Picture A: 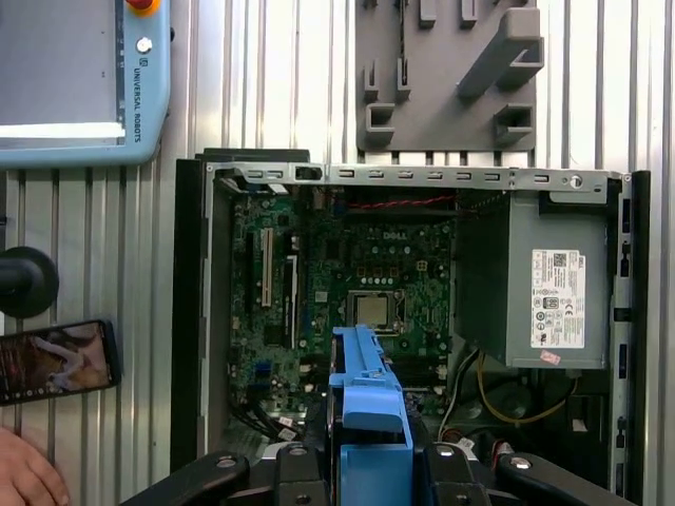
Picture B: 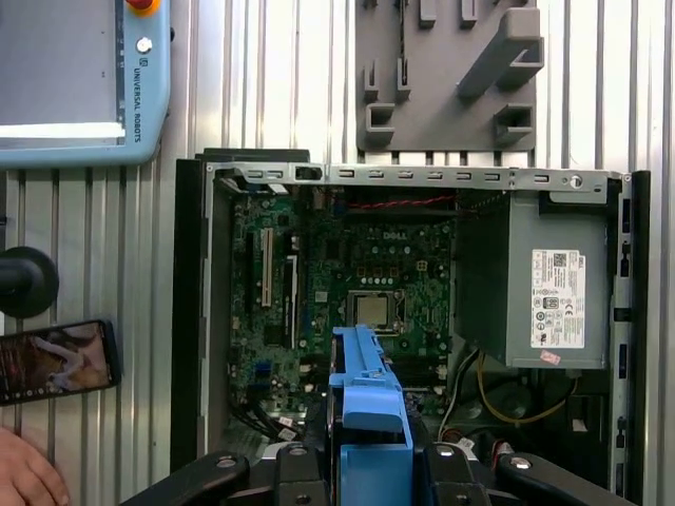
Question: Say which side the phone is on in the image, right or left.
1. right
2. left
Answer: 2.

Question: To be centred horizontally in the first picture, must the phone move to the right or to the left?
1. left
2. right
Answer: 2.

